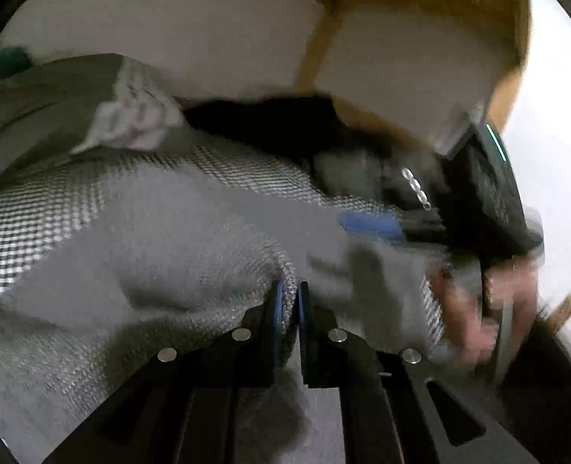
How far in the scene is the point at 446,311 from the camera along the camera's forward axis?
0.14 meters

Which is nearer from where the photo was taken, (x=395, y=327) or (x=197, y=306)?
(x=197, y=306)

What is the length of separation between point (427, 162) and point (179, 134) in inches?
28.43

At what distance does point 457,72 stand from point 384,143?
624 millimetres

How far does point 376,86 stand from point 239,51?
749 millimetres

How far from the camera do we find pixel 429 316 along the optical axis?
1.064 ft

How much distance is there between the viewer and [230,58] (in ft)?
3.20

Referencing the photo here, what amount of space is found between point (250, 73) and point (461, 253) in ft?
4.49

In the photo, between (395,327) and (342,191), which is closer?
(395,327)

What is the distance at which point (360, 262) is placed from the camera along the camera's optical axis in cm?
35.0

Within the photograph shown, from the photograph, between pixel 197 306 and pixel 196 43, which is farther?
pixel 196 43

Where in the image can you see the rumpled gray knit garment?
[178, 248]

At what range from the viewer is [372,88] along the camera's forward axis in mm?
1013

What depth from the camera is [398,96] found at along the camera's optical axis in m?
0.92

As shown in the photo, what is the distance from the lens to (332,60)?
1.12m

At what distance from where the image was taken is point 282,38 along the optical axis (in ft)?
3.31

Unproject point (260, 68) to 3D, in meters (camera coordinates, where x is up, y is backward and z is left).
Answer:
(0.934, -1.110, 0.149)

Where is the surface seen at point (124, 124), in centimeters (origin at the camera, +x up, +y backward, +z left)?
(23.2, -37.9, 35.0)
